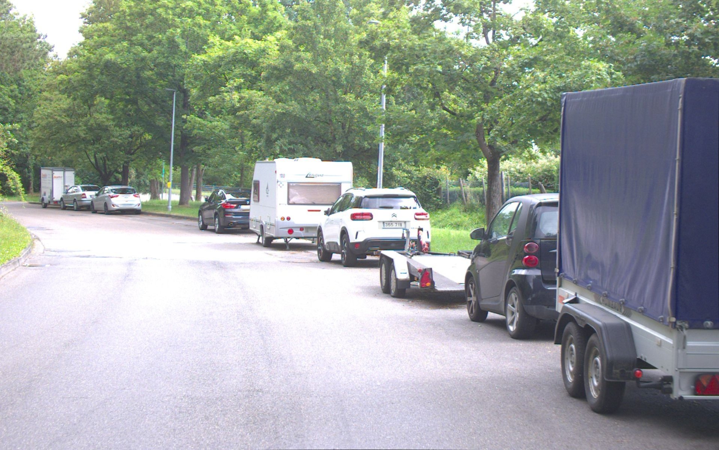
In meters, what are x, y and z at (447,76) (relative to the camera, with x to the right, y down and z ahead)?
(1.98, -3.12, 28.03)

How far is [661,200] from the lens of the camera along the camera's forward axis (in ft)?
28.3

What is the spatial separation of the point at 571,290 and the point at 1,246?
1848 centimetres

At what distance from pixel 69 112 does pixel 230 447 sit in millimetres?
67575

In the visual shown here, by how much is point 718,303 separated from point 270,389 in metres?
3.81

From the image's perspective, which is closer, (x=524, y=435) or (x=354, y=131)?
(x=524, y=435)

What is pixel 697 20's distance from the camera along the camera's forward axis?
644 inches

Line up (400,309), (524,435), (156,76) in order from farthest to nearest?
(156,76), (400,309), (524,435)

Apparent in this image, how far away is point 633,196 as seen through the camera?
9207 mm

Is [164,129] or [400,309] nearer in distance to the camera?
[400,309]

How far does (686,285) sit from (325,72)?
36.3 metres

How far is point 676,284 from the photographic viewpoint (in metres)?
8.20

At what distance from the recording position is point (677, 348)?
8.27 m

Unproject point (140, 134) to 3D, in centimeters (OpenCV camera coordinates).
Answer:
(-1260, -500, 7472)

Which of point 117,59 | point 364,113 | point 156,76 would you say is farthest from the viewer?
point 156,76

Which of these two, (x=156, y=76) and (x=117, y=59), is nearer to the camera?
(x=117, y=59)

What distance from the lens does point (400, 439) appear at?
8172 millimetres

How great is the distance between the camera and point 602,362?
9.20m

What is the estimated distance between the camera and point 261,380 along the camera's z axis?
10.7 metres

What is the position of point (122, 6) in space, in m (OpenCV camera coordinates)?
(-14.26, -12.87, 77.89)

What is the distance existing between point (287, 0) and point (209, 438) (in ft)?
197

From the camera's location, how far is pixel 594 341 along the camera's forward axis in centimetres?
964

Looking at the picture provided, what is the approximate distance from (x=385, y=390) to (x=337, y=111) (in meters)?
35.1
